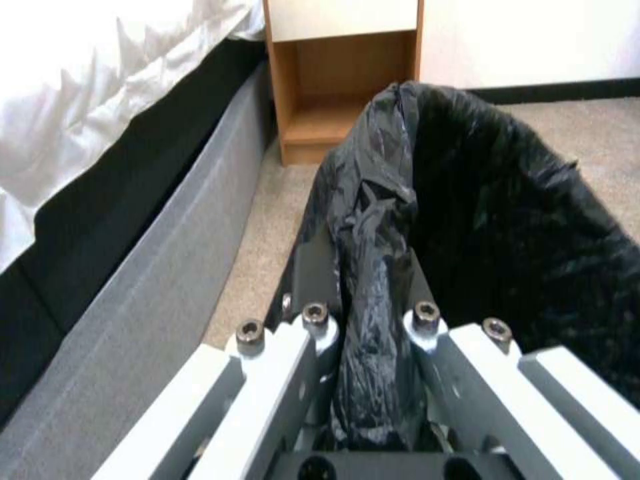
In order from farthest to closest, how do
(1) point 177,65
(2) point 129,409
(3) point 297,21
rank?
1. (3) point 297,21
2. (1) point 177,65
3. (2) point 129,409

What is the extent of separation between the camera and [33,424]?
315mm

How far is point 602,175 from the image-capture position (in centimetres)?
82.5

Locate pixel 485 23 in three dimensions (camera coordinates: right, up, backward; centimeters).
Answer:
(53.3, 52.1, -103.9)

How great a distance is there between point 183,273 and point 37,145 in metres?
0.282

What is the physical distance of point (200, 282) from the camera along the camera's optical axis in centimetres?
59.2

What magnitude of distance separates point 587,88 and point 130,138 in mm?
1369

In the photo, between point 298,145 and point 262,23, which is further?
point 298,145

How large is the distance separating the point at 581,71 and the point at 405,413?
1381 millimetres

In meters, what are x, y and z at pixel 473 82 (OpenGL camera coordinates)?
(0.539, 0.411, -1.131)

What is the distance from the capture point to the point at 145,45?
413mm

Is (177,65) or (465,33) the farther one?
(465,33)

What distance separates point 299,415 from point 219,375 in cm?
2.1

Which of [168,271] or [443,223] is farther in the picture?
[168,271]

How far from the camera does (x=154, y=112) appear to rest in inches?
20.21

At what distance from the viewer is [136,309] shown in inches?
17.06

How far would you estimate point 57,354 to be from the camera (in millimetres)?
360

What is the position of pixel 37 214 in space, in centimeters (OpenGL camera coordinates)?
(-28.9, 1.9, -32.9)

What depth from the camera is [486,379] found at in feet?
0.233

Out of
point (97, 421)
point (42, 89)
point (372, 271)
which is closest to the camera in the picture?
point (372, 271)

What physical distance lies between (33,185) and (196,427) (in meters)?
0.309

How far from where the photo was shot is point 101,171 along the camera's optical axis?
41.0 centimetres

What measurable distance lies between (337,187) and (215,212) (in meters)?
0.562
